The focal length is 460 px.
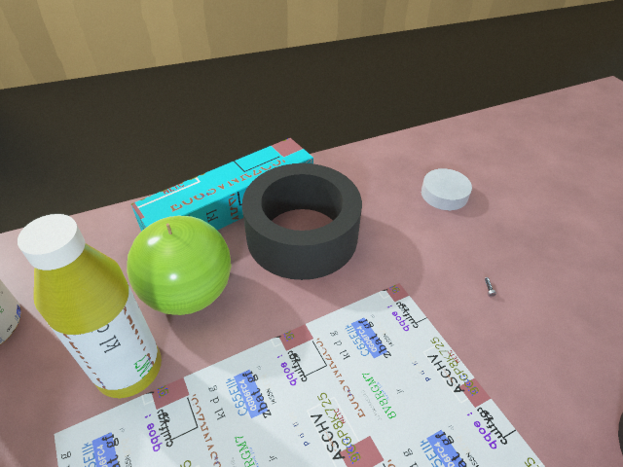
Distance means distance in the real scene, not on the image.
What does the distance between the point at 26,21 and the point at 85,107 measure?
17.83 inches

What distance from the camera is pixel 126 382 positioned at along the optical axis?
33.1 cm

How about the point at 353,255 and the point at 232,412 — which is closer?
the point at 232,412

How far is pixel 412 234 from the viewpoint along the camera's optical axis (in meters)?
0.463

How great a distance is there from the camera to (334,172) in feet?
1.487

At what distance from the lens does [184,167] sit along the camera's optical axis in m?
1.882

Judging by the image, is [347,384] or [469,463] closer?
[469,463]

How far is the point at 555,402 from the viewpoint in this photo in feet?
1.138

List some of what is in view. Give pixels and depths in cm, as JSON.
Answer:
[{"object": "cap", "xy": [446, 189], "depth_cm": 48.7}, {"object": "bottle", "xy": [90, 306], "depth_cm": 26.8}]

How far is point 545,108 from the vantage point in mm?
626

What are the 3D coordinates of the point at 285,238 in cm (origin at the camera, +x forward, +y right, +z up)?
(39.3, -2.2, -0.5)

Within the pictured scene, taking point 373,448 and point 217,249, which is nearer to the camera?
point 373,448

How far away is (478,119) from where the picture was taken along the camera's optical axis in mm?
606

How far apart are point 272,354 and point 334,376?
5.3 centimetres

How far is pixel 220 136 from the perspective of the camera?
6.666 feet

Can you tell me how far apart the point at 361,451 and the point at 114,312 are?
192mm

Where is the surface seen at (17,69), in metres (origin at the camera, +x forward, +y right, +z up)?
(2.246, -1.442, 0.803)

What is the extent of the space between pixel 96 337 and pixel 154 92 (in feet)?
7.311
